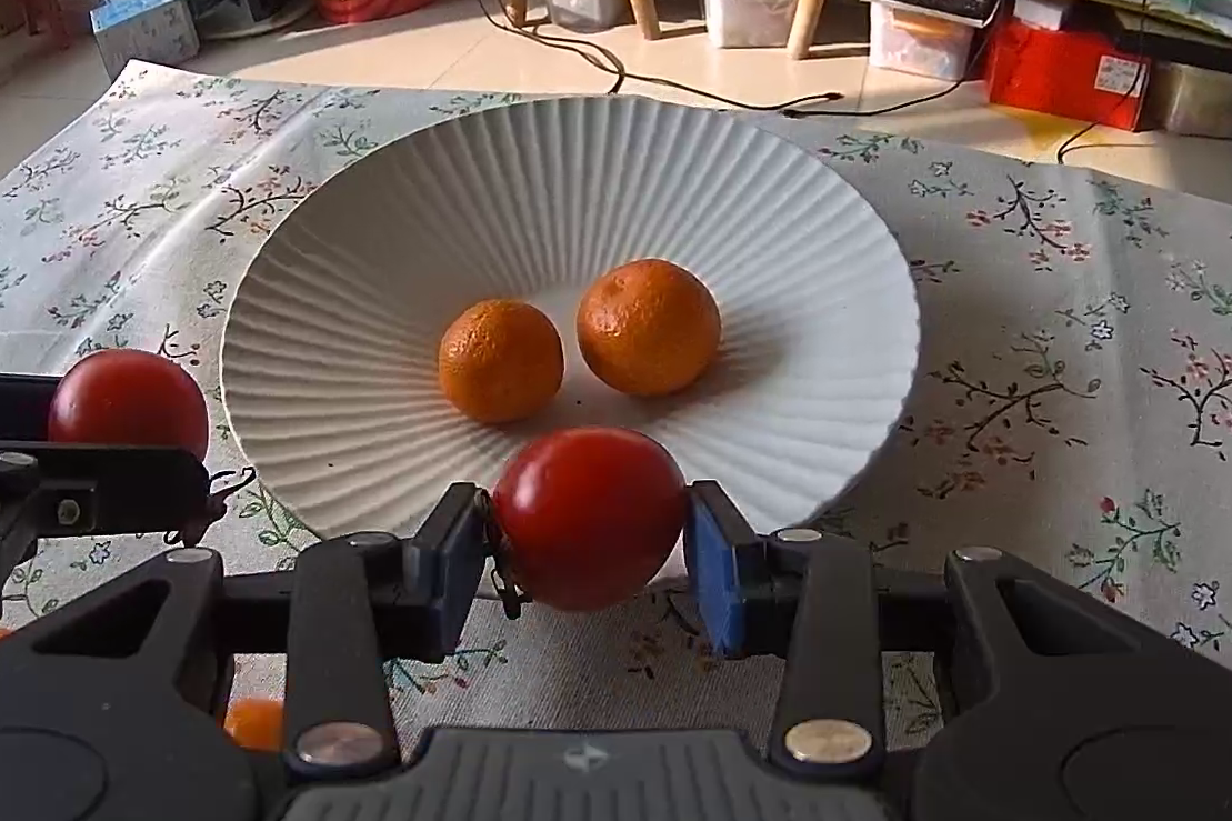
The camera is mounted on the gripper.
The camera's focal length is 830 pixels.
The range from the camera to the white ribbed plate is twelve inches.
The small orange near (647, 319) appears at a camera distance of nine inches.
